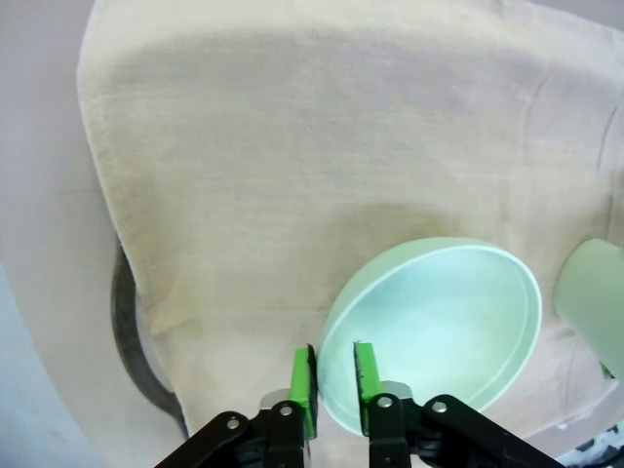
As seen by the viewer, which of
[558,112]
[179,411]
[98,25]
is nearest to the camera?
[98,25]

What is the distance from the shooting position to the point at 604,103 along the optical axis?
0.15m

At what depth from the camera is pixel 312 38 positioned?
0.13 meters

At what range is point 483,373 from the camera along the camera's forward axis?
6.61 inches

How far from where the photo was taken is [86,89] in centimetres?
13.1

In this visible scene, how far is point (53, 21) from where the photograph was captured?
0.12m

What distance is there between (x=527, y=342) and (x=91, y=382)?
0.28 metres

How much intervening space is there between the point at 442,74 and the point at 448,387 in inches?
6.32

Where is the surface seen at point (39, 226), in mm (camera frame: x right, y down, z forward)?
(-159, -7, 164)

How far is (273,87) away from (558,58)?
0.517ft

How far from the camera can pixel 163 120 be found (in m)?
0.14

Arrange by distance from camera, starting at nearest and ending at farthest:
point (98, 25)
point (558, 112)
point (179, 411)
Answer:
1. point (98, 25)
2. point (558, 112)
3. point (179, 411)

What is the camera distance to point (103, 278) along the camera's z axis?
18.0cm

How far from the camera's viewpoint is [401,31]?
0.14m

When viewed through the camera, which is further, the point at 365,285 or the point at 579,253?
the point at 579,253

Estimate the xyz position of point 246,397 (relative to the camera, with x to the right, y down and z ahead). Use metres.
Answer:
(-0.041, 0.099, 0.205)

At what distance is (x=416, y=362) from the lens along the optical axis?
175 mm

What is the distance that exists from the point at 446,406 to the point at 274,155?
0.12m

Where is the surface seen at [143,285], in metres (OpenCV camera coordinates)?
(-0.082, 0.022, 0.159)

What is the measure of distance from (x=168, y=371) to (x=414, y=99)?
0.19 metres

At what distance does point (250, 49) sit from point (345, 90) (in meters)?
0.04

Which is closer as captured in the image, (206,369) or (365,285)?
(365,285)
